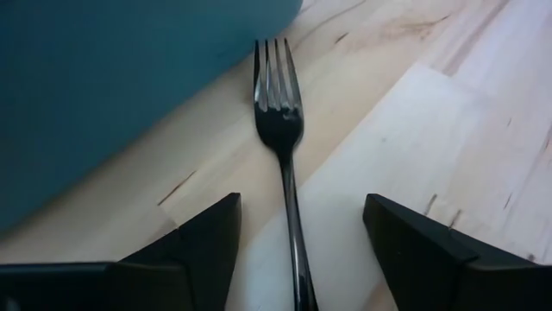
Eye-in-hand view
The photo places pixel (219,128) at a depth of 0.104m.
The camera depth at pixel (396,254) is 0.071m.
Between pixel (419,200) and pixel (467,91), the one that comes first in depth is pixel (419,200).
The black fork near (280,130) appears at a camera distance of 0.097m.
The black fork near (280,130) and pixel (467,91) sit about 0.081m from each other.
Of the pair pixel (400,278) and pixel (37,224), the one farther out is pixel (37,224).
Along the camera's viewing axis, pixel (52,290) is 0.032m out.
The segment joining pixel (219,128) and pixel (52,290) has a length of 0.077m.
